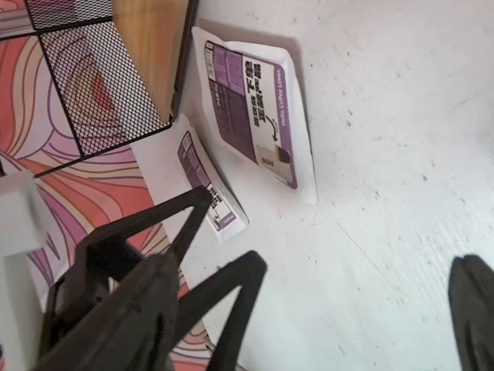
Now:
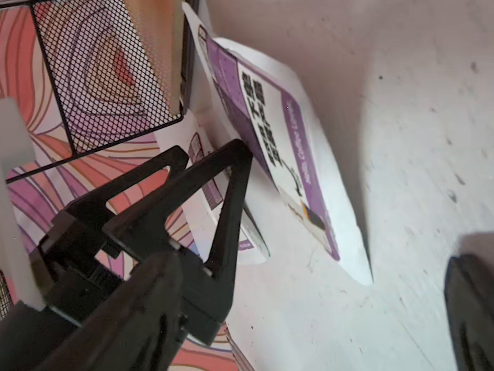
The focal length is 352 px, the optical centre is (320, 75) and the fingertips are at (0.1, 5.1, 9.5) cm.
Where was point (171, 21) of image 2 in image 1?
[171, 43]
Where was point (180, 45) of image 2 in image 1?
[176, 63]
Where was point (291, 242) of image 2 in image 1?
[265, 200]
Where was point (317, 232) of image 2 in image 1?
[283, 169]
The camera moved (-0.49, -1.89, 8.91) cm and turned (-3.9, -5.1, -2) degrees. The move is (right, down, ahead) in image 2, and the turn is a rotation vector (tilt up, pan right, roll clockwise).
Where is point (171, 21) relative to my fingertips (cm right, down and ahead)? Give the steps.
In image 1: (171, 43)
Lens distortion: small
Corrected for the turn = (171, 43) rotated by (3.9, 5.1, 2) degrees = (207, 16)
Disparity in x = 207 - 171 = 36 px
Pixels from centre = 207 - 320 = -113 px
Depth = (focal length · move right - pixels from centre · move ahead) / disparity = (352 · (-0.49) - (-113) · 8.91) / 36 = (-172.48 - (-1006.83)) / 36 = 834.35 / 36 = 23.2 cm
Right of the camera ≈ -9.8 cm
Down from the camera ≈ -3.3 cm
From the fingertips = (right, down, depth) - fingertips = (-9.8, -3.3, 23.2) - (0.1, 5.1, 9.5) = (-9.9, -8.4, 13.7) cm
Between the fingers? no
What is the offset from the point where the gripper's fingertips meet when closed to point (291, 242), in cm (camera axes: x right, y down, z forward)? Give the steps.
In image 1: (265, 200)
Lens distortion: small
Corrected for the turn = (265, 200) rotated by (3.9, 5.1, 2) degrees = (294, 171)
Disparity in y = 171 - 242 = -71 px
Pixels from centre = 171 - 75 = 96 px
Depth = (focal length · move down - pixels from centre · move ahead) / disparity = (352 · (-1.89) - 96 · 8.91) / (-71) = (-665.28 - 855.36) / (-71) = -1520.64 / (-71) = 21.4 cm
Right of the camera ≈ -1.8 cm
Down from the camera ≈ 9.5 cm
From the fingertips = (right, down, depth) - fingertips = (-1.8, 9.5, 21.4) - (0.1, 5.1, 9.5) = (-1.9, 4.4, 11.9) cm
Between the fingers? no
